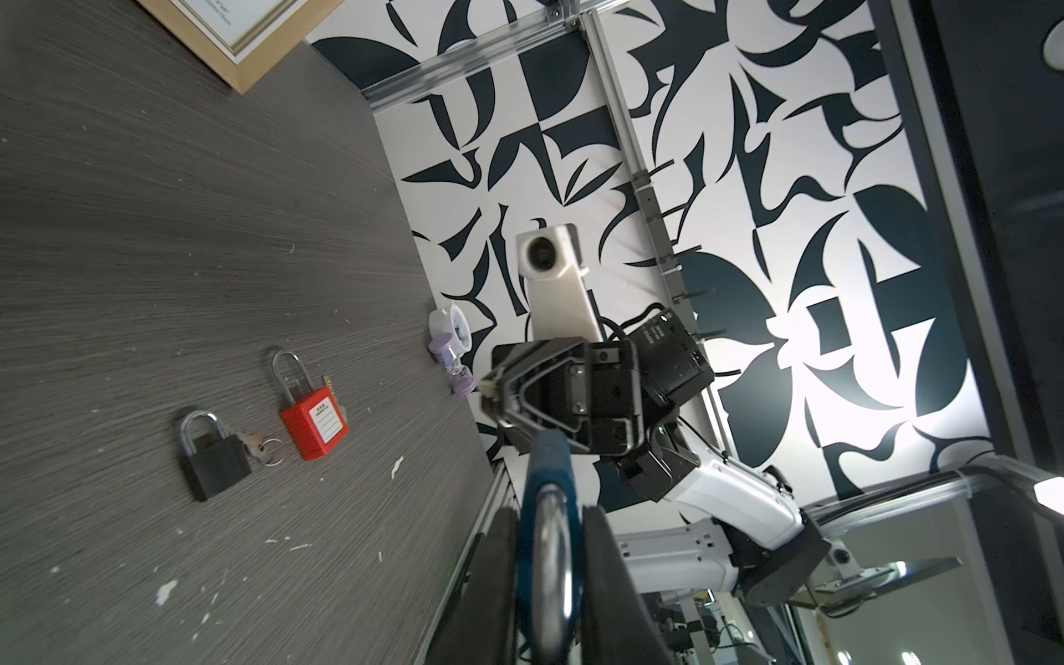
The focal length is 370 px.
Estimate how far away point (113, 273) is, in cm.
22.2
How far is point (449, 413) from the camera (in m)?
0.61
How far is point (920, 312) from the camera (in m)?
0.70
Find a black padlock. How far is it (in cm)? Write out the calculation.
Position in the image: (216, 467)
Opposite edges: (190, 412), (228, 487)
Apparent size = √((228 - 190)² + (487 - 412)²) = 84 px
True size ≈ 5.2 cm
Depth = focal length · true size / apparent size = 370 · 5.2 / 84 = 22.9 cm
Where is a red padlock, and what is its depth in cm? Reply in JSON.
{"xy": [316, 421], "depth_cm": 31.0}
